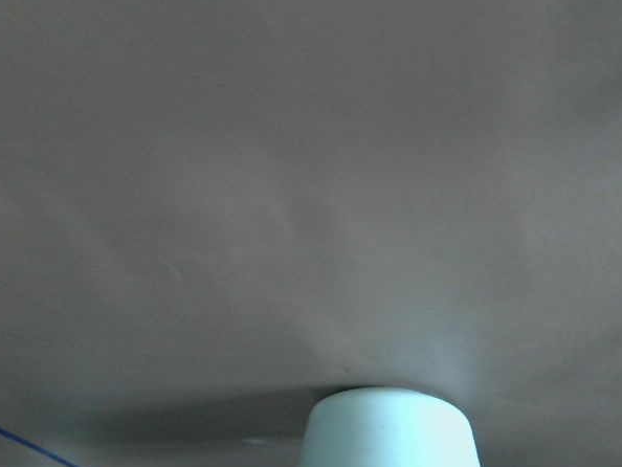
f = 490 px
Can you tell how far pixel (400, 427) is from the camera? Measure in centimeters. Return JSON.
Answer:
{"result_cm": 14.6}
I'm checking: pixel (65, 82) further than 20cm from the camera? Return JSON.
Answer:
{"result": false}
Tell me the distance from the viewpoint to pixel (281, 363). Measure in centimeters. Return JSON.
Answer:
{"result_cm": 15.4}
